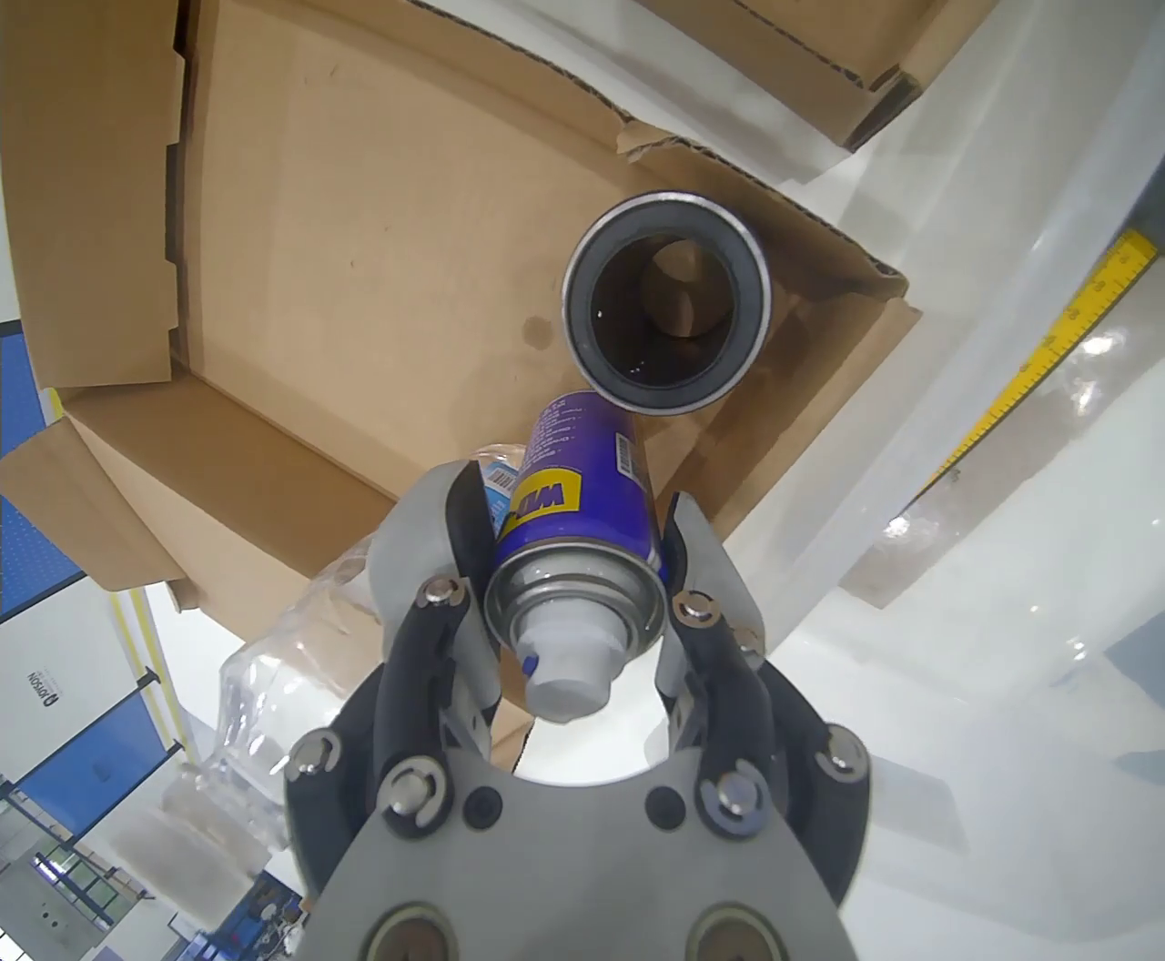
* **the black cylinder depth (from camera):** 0.161 m
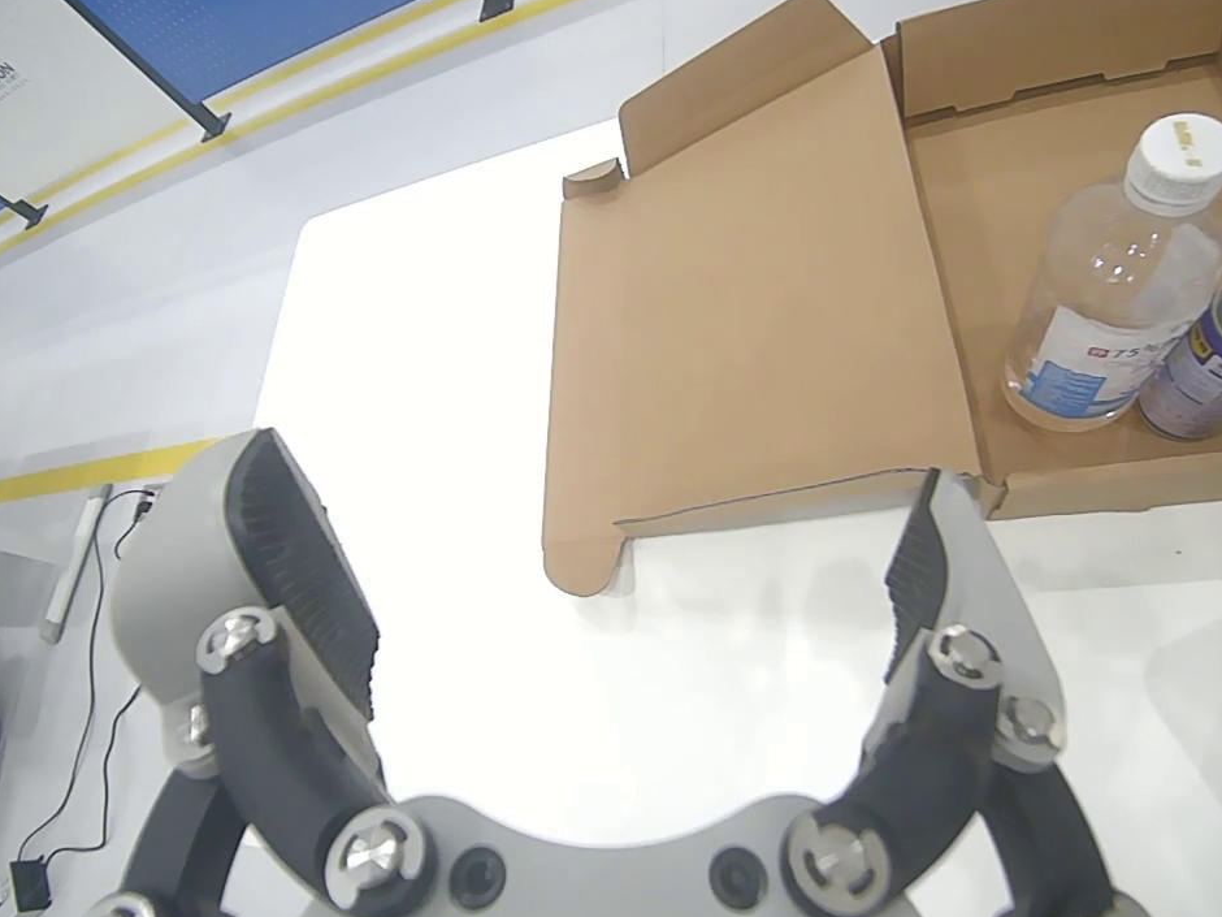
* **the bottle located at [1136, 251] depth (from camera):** 0.224 m
